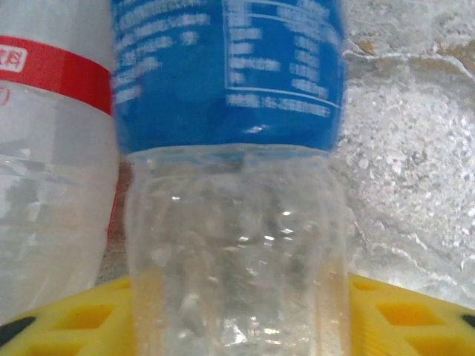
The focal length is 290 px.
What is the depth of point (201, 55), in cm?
6.1
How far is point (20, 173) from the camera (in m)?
0.080
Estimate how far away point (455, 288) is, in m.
0.114
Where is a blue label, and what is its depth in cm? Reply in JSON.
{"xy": [211, 72], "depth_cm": 6.1}
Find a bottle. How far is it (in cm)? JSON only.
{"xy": [228, 85], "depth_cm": 6.2}
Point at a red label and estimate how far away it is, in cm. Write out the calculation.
Pixel: (32, 63)
Edges: (50, 91), (63, 50)
Size in pixels = √((63 - 50)² + (91 - 50)²) = 43 px
Physical size ≈ 1.3 cm
Distance from the camera = focal length · physical size / size in pixels = 290 · 1.3 / 43 = 8.8 cm
